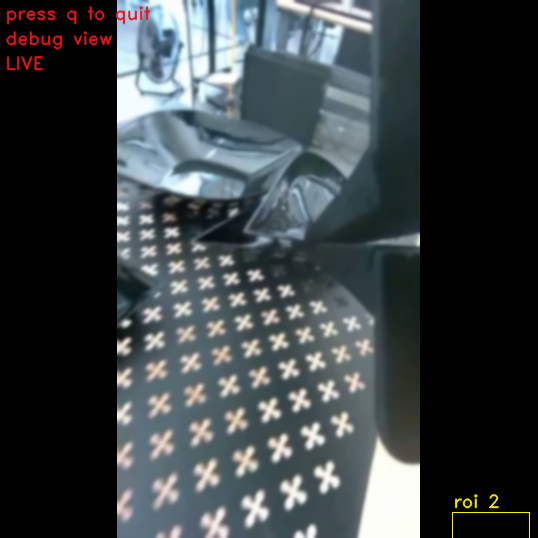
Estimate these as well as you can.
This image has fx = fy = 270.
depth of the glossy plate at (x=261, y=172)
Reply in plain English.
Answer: Looks like 0.16 m.
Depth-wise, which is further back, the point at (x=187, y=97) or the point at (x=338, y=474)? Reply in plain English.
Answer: The point at (x=187, y=97) is deeper.
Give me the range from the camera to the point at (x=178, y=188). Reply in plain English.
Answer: It's roughly 0.14 m from the lens.
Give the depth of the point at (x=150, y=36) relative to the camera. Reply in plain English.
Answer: The point at (x=150, y=36) sits about 2.30 m away.
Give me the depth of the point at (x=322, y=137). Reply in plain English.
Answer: I'd estimate 2.31 m.
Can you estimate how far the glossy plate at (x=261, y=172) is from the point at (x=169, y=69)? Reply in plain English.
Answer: I'd say 3.19 m.
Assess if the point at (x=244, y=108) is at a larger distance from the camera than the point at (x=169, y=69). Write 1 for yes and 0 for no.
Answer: 0
